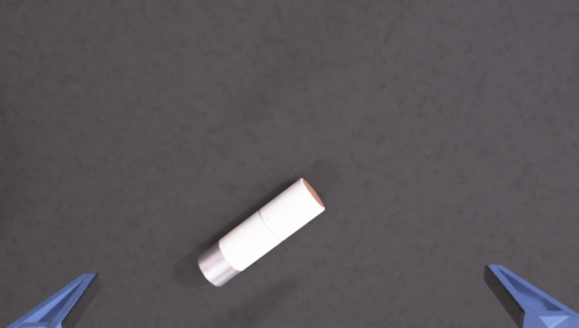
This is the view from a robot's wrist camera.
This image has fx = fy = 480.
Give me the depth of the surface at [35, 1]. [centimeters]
approx. 16.4 cm
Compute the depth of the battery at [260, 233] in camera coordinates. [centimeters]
approx. 17.4 cm
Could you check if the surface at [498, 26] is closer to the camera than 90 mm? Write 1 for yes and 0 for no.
0
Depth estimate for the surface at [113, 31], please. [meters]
approx. 0.167 m
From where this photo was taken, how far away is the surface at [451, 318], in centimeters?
approx. 20.2 cm
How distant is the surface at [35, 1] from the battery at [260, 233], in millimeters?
approx. 111 mm
